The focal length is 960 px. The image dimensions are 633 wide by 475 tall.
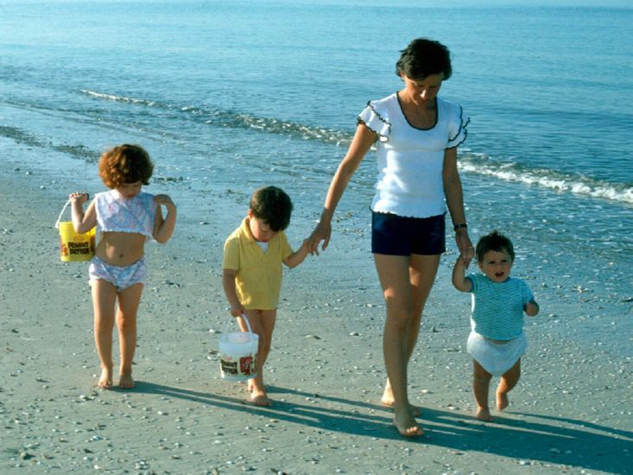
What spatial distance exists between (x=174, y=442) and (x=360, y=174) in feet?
29.5

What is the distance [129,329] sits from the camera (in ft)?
16.9

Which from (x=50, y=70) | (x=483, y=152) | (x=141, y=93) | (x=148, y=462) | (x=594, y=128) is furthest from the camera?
(x=50, y=70)

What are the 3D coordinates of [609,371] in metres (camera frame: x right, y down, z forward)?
(1.76, 0.81, 5.79)

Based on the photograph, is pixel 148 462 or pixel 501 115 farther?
pixel 501 115

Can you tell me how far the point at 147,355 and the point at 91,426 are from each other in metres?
1.11

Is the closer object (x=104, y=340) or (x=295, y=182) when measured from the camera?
(x=104, y=340)

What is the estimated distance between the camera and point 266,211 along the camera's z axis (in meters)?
4.81

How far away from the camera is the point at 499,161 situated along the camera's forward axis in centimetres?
1520

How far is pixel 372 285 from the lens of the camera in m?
7.46

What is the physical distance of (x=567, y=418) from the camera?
5.04 meters

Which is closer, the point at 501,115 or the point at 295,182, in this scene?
the point at 295,182

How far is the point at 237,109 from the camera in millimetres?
21094

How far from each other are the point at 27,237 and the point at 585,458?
5.44 metres

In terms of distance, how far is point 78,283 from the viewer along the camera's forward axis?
23.0 ft

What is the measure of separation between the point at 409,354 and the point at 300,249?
803 millimetres

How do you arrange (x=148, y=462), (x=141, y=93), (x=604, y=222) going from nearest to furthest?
(x=148, y=462) → (x=604, y=222) → (x=141, y=93)

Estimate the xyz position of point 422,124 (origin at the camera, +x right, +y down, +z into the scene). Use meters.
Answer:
(0.52, -0.55, 4.68)

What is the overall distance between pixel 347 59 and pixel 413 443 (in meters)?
32.0

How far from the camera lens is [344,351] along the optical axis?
595 centimetres

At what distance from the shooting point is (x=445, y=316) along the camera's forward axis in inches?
266

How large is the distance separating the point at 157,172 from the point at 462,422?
26.5ft

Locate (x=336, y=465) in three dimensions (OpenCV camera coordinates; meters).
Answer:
(0.09, 1.03, 4.37)
